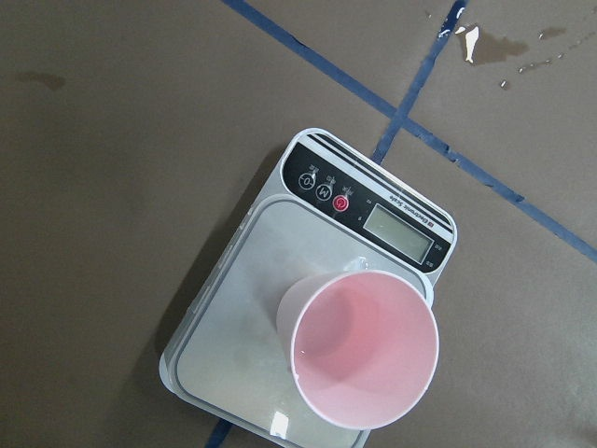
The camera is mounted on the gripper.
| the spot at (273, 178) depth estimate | 327 mm |
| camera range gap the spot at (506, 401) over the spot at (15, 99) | 108 mm |
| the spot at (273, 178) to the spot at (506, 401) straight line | 300 mm |
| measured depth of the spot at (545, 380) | 415 mm |
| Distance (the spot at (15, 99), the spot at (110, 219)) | 102 mm |
